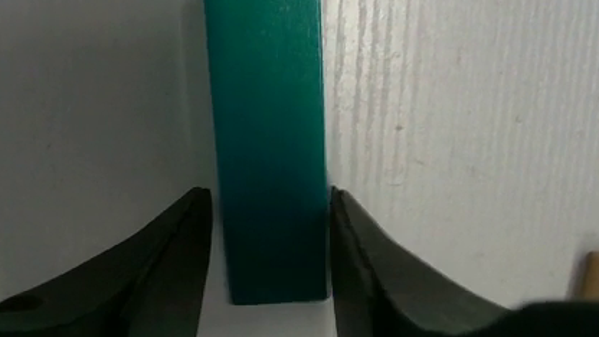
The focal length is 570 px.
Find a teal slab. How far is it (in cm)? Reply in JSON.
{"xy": [261, 25], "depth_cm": 12.1}
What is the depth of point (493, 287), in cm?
17.0
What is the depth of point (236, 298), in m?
0.14
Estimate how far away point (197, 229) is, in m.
0.13
